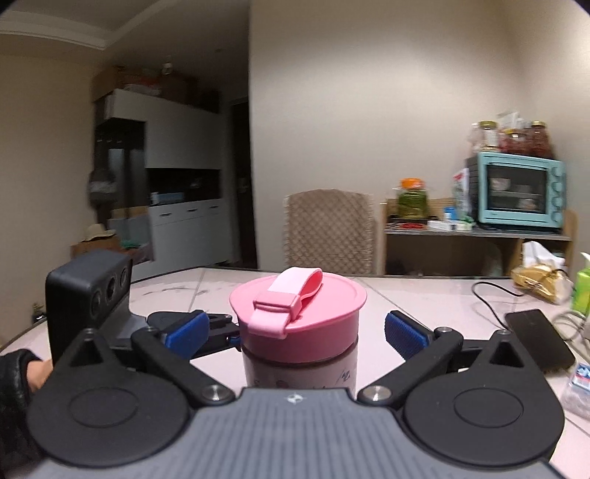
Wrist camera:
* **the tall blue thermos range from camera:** can't see any tall blue thermos
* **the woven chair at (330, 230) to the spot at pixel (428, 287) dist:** 76.3 cm
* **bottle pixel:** (301, 365)
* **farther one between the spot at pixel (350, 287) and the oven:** the oven
